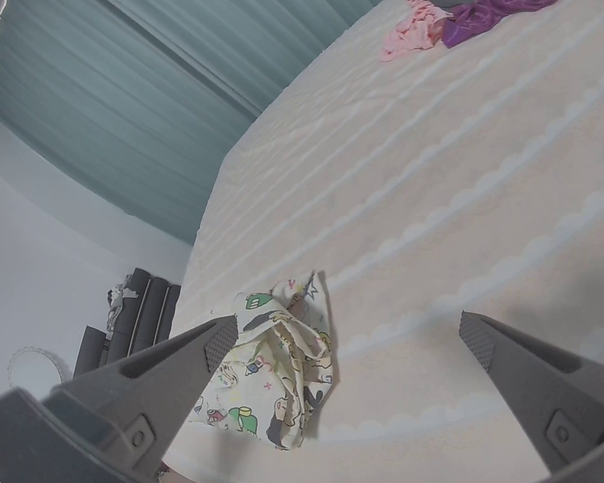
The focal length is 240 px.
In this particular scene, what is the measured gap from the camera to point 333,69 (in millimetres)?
655

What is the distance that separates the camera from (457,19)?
23.5 cm

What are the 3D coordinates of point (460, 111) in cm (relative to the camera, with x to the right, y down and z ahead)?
(18.3, -14.9, 21.3)

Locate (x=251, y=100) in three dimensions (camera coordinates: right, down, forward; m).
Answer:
(-0.363, -0.919, 1.429)

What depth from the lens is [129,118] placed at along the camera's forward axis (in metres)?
1.460

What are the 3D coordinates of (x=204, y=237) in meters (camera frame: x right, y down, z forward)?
(-0.352, -0.008, 0.859)

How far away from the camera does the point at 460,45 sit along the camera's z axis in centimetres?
24.6

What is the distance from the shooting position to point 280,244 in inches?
15.84

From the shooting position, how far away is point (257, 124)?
1147 mm

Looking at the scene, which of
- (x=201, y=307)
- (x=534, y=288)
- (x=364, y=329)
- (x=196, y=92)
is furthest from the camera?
(x=196, y=92)

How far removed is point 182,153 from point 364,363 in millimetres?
1994

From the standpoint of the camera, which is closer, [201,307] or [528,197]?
[528,197]

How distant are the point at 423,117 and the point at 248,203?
474mm

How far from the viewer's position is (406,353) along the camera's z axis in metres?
0.176

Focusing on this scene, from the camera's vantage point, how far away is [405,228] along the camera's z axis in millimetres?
224

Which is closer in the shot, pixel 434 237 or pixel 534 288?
pixel 534 288

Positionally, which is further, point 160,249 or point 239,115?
point 160,249

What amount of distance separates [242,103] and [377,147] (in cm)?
145.9

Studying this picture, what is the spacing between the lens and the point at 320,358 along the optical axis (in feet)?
0.748

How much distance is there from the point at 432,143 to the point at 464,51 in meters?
0.195

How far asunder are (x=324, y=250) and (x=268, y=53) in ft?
4.835

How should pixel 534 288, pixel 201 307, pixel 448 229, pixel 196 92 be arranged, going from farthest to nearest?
pixel 196 92
pixel 201 307
pixel 448 229
pixel 534 288

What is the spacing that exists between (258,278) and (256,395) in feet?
0.678
